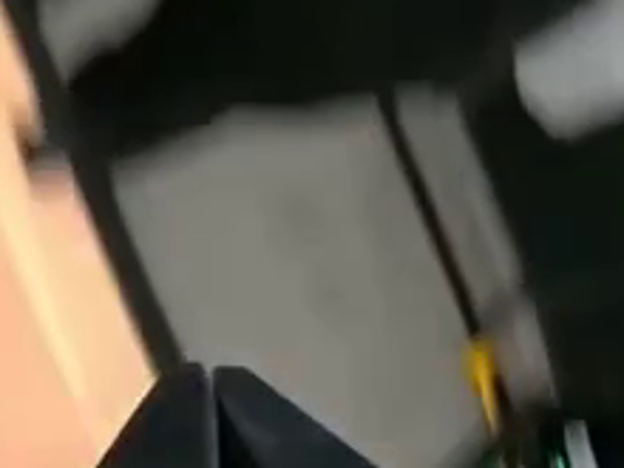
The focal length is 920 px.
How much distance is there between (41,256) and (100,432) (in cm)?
7.5

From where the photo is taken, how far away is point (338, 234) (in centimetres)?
192.7

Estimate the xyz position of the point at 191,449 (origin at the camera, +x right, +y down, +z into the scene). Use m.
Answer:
(-0.011, 0.019, 0.080)

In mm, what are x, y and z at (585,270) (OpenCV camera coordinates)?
(598, 83, 2234)

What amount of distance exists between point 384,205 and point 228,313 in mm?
585

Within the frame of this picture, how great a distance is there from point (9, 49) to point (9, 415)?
0.156 meters

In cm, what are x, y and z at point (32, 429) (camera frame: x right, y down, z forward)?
(-10.6, 7.5, 33.6)

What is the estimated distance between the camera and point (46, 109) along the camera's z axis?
15.18 inches

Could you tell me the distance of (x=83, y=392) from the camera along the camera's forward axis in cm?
35.9

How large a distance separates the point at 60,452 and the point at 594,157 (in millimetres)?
1955

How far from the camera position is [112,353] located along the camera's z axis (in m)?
0.375

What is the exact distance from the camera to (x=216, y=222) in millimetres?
1660

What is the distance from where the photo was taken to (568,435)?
1.852 ft

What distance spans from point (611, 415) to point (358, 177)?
1499 mm

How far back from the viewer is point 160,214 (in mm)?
1557

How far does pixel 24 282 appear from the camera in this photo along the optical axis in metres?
0.352

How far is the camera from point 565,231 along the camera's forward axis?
222.8 cm
